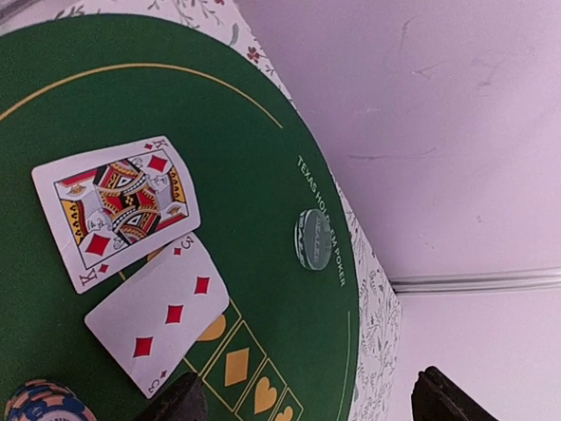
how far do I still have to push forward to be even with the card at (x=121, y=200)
6.9 cm
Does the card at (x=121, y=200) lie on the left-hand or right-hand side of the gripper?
Left
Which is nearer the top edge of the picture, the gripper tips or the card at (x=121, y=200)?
The card at (x=121, y=200)
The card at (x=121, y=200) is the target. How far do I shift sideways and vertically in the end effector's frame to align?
Left 9.0 cm; up 3.7 cm
